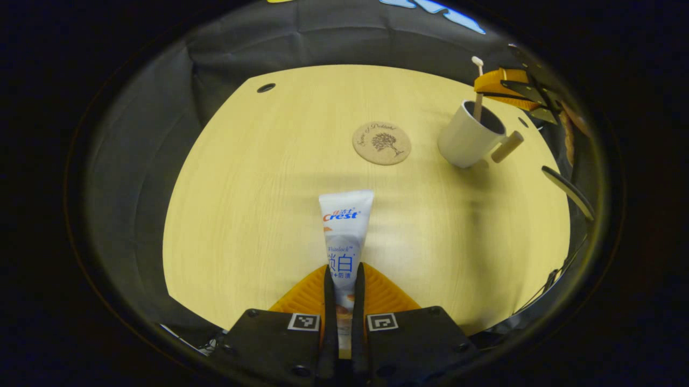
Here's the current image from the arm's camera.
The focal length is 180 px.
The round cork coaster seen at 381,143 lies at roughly 11.2 inches from the camera.
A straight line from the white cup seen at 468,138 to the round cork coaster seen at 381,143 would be 5.9 inches long.
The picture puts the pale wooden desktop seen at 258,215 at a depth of 9.7 inches.
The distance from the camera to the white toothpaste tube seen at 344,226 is 5.0 inches.
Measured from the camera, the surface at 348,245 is 4.7 inches away.
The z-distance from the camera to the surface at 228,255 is 8.7 inches.
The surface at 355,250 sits 4.7 inches from the camera.
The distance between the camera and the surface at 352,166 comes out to 10.6 inches.
